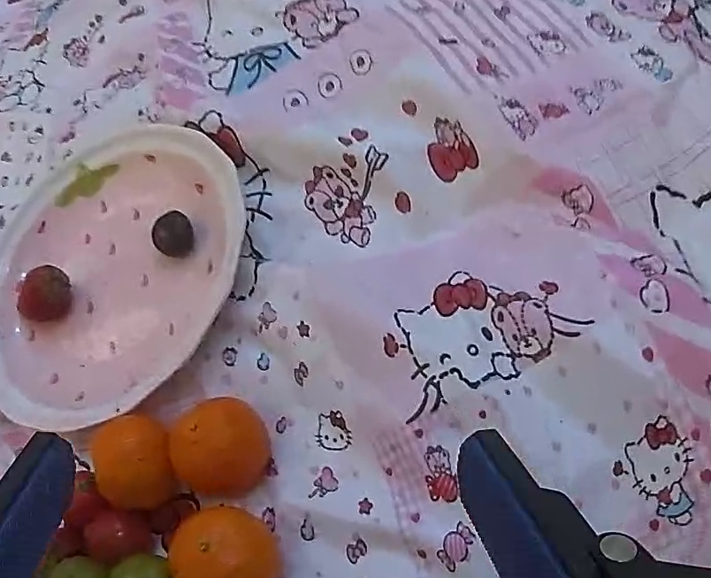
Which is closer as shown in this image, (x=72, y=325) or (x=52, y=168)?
(x=72, y=325)

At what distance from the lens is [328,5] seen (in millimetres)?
325

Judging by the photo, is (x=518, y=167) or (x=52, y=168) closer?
(x=518, y=167)

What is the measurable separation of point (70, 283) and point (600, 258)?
0.301 meters

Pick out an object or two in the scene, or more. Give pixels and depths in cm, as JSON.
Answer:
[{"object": "cloth", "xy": [552, 145], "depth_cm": 23.2}, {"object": "pink strawberry-print plate", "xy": [22, 383], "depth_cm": 27.3}, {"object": "strawberry", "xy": [43, 292], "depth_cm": 28.5}, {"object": "dark grape", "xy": [173, 233], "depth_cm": 28.9}]

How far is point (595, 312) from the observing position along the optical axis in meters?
0.189

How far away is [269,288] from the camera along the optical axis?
25.5 centimetres

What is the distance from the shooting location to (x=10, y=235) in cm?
32.0

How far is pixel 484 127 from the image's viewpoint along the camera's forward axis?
24.7 cm

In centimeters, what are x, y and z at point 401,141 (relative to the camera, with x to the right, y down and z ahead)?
(2.4, -7.3, 26.5)

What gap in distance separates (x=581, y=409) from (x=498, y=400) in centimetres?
3.2

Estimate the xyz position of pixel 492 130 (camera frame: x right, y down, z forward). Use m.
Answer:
(0.066, -0.073, 0.245)

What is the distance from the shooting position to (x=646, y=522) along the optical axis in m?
0.159

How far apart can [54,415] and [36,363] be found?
0.060 m

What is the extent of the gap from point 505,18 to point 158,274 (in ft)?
0.809

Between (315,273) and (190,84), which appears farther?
(190,84)

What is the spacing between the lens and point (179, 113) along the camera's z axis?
1.028ft

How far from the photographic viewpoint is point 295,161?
28.5 cm
